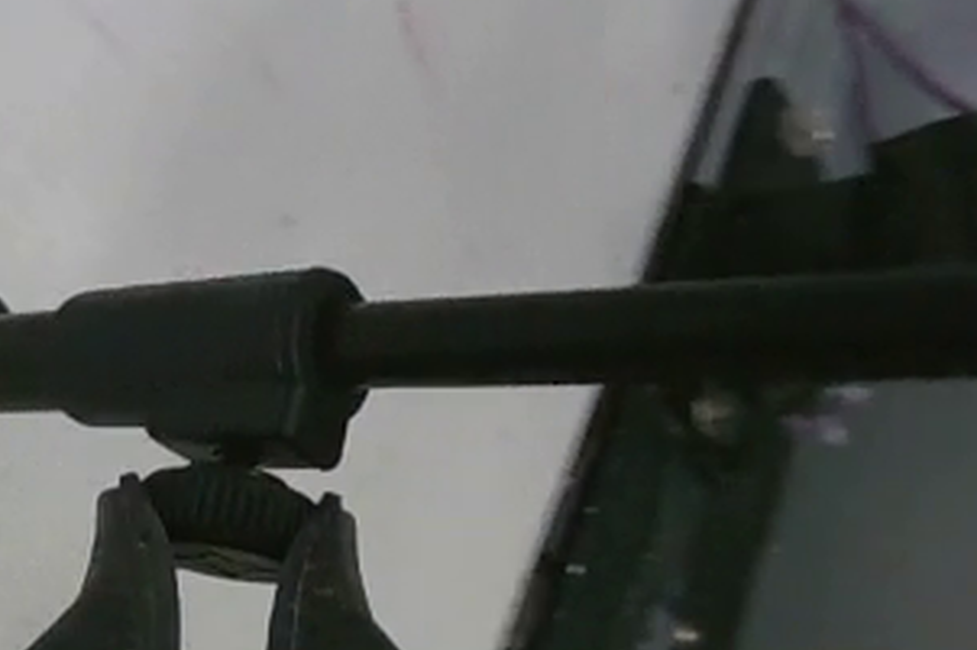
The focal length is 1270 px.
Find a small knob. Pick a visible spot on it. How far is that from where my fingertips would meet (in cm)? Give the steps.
Where the fingertips would meet: pixel (248, 537), depth: about 14.9 cm
Small knob: pixel (221, 512), depth: about 13.8 cm
Forward = object depth - fingertip depth = 13.8 - 14.9 = -1.1 cm
Right of the fingertips: about -0.2 cm
Down from the fingertips: about -0.4 cm
Total distance = sqrt(forward^2 + right^2 + down^2) = sqrt((-1.1)^2 + (-0.2)^2 + (-0.4)^2) = 1.2 cm
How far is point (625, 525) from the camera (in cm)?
51.1
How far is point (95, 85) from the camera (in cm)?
34.9
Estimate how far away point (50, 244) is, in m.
0.334
